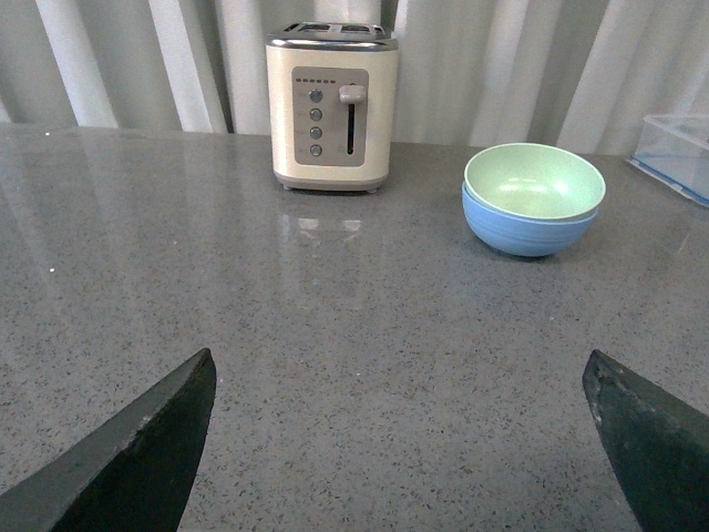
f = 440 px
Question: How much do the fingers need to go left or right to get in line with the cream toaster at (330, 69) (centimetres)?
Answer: 3.4 cm left or so.

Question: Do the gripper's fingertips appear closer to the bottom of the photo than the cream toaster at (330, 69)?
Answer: Yes.

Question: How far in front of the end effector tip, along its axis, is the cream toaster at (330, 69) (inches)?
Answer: The cream toaster at (330, 69): 17.5 in.

